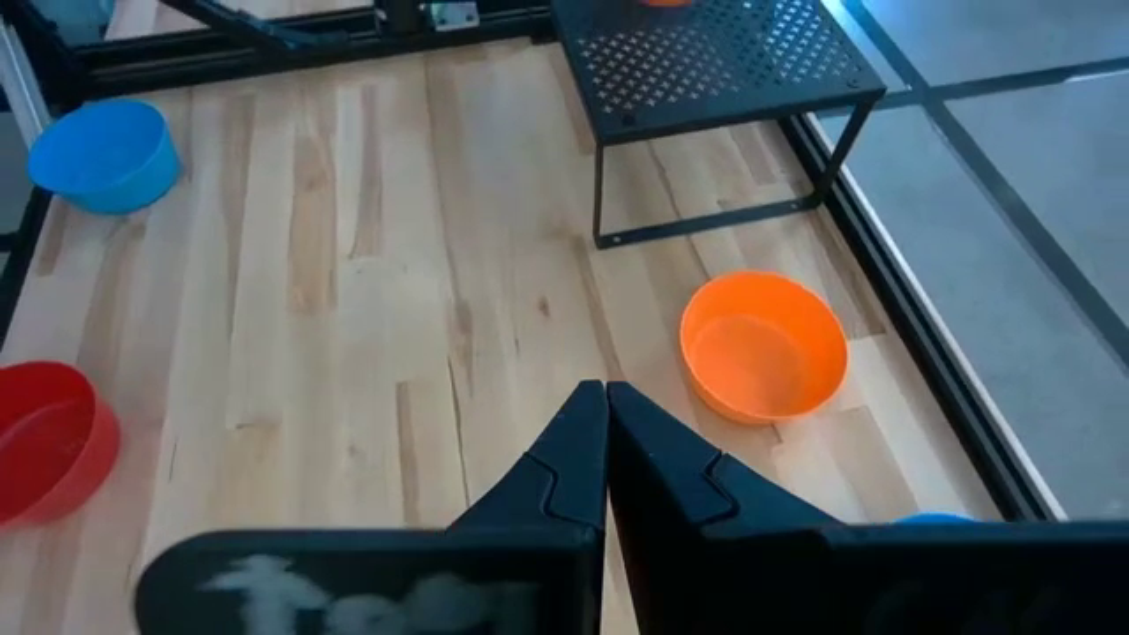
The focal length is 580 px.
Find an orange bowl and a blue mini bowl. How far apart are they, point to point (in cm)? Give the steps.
Orange bowl: pixel (762, 341), depth: about 45.9 cm
Blue mini bowl: pixel (103, 159), depth: about 55.7 cm
Gap in the image plane: about 63.4 cm
Depth gap = 55.7 - 45.9 = 9.8 cm
Straight-line distance = sqrt(gap in the image plane^2 + depth gap^2) = sqrt(63.4^2 + 9.8^2) = 64.2 cm
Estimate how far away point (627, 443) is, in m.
0.086
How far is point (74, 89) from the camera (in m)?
0.609
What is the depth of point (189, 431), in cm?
43.1
